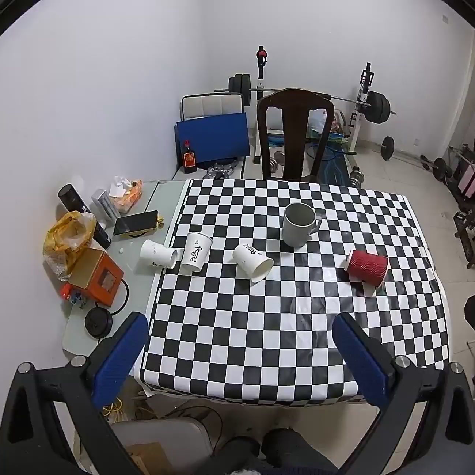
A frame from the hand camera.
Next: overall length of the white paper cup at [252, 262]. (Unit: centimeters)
roughly 10.4 cm
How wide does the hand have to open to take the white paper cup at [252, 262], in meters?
roughly 0.063 m
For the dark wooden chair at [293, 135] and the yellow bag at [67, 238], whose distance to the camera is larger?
the dark wooden chair
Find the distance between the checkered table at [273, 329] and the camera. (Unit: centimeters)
roughly 50.0 cm
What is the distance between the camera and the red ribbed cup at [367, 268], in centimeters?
roughly 50.3 cm
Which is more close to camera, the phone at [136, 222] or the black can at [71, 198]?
the black can
